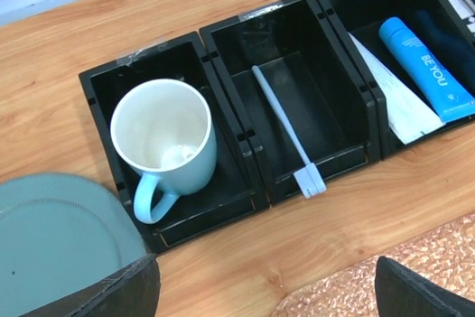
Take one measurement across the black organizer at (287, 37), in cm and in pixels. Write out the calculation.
True span ≈ 35.6 cm
Edges: (110, 166), (468, 32)
Apparent span = √((468 - 110)² + (166 - 32)²) = 382 px
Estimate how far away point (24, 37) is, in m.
0.469
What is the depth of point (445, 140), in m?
0.429
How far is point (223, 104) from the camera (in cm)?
35.3
